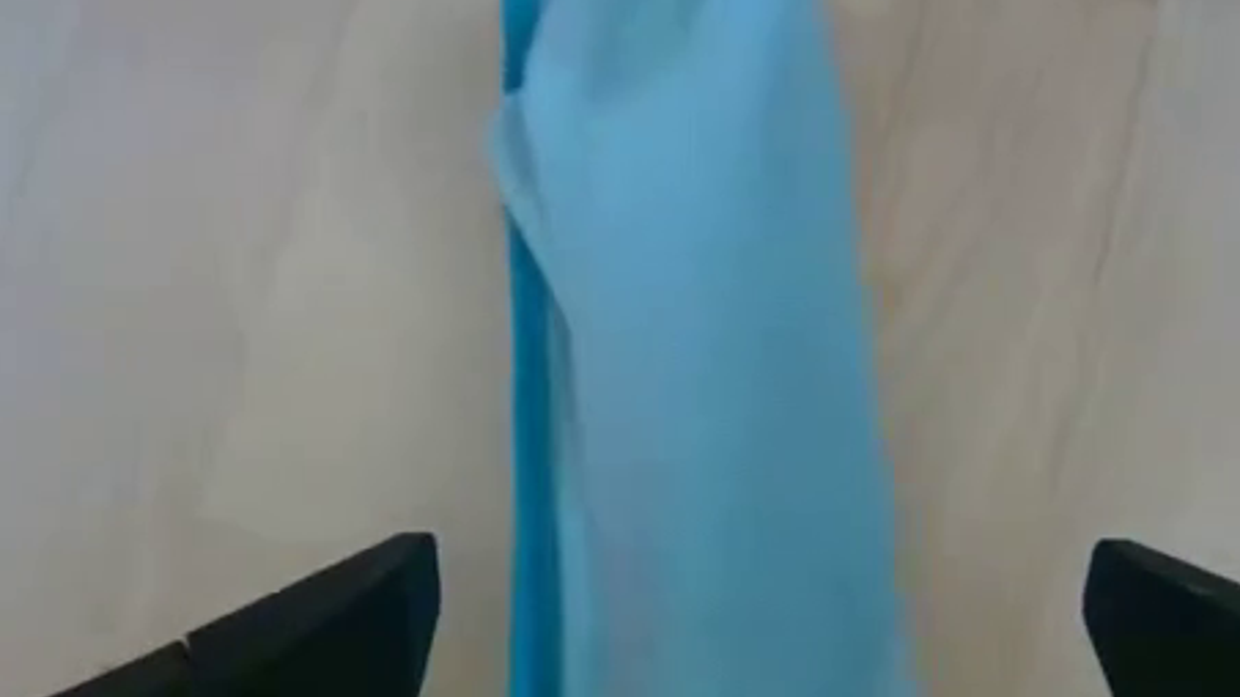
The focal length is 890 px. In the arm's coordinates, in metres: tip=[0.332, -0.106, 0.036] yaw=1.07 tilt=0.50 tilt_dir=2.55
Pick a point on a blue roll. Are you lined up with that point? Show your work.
Blue roll: at (717, 429)
Where the gripper would land: (730, 585)
Error right in the image: about -0.002 m
Error up in the image: about 0.026 m
Image right, in the arm's axes = (cos(yaw), sin(yaw)) = (cos(1.07), sin(1.07)) = (0.480, 0.877)
Image up, in the arm's axes = (-sin(yaw), cos(yaw)) = (-0.877, 0.480)
Move = error right * image right + error up * image up = -0.002 * (0.480, 0.877) + 0.026 * (-0.877, 0.480) = (-0.024, 0.011) m
New position = tip + move = (0.332, -0.106) + (-0.024, 0.011) = (0.308, -0.095) m
Distance to move = sqrt((-0.024)^2 + 0.011^2) = 0.026 m
Lined up (within 0.02 m)? 0.026 >= 0.02, so no
